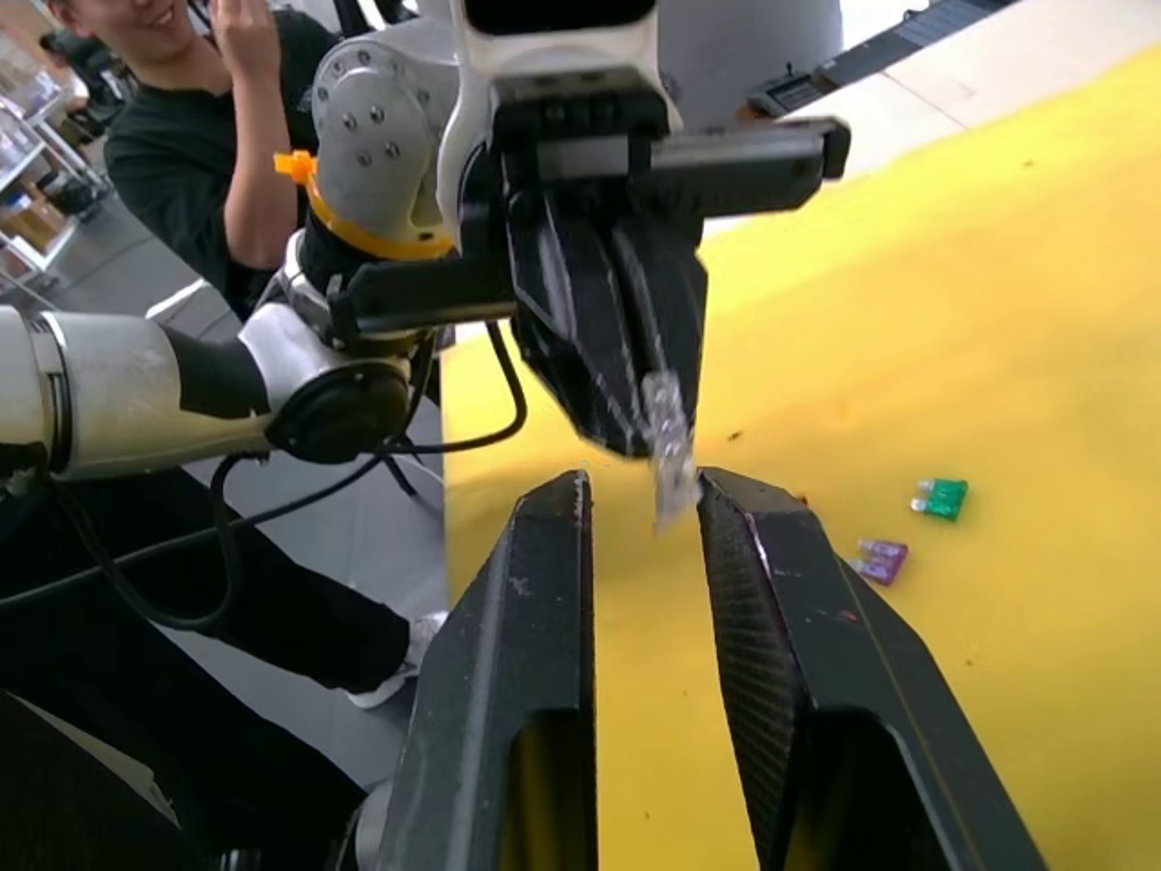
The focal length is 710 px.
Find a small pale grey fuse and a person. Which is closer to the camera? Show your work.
Small pale grey fuse: at (668, 445), depth: about 9.6 cm
Person: at (182, 109), depth: about 96.0 cm
Compare the depths: 9.6 < 96.0
Closer to the camera: small pale grey fuse
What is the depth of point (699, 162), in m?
0.16
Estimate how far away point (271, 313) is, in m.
0.31
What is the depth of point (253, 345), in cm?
30.9
